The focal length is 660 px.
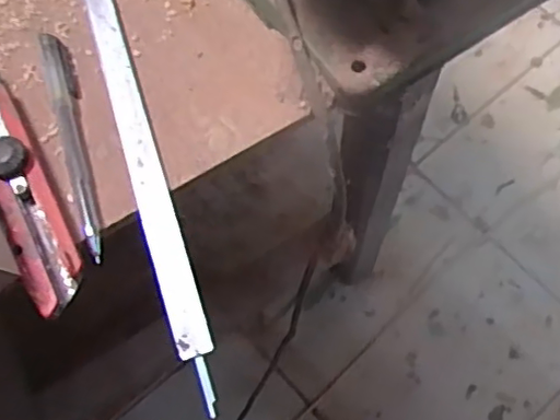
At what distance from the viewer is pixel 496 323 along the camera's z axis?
1.044 metres

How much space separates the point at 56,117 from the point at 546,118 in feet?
3.289

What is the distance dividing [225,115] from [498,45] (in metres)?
0.984

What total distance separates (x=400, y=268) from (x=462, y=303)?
109 mm

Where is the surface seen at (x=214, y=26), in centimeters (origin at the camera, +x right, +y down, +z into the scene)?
(-3.9, -11.0, 39.5)

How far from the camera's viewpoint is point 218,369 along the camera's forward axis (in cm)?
95.9

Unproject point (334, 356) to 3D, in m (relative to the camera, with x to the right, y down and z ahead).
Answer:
(0.083, 0.225, 1.023)

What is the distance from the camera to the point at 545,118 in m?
1.172

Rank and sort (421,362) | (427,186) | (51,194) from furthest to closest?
(427,186)
(421,362)
(51,194)

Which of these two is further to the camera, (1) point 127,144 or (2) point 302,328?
(2) point 302,328

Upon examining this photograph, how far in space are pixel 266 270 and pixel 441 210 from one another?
0.386 m

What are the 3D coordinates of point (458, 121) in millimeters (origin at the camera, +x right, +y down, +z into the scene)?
(312, -154, 1171)

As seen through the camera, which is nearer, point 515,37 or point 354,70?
point 354,70

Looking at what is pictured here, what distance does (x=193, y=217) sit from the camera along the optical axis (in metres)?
1.041

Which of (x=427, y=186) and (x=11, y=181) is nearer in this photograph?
(x=11, y=181)

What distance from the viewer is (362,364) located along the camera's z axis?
1.022 meters

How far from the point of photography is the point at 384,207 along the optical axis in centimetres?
81.0

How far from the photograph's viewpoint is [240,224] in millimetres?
1138

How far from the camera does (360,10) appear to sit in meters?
0.359

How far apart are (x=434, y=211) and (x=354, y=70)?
2.615 feet

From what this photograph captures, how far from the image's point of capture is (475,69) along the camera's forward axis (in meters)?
1.198

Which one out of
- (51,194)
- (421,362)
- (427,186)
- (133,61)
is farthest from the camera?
(427,186)

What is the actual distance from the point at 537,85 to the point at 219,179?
1.949ft
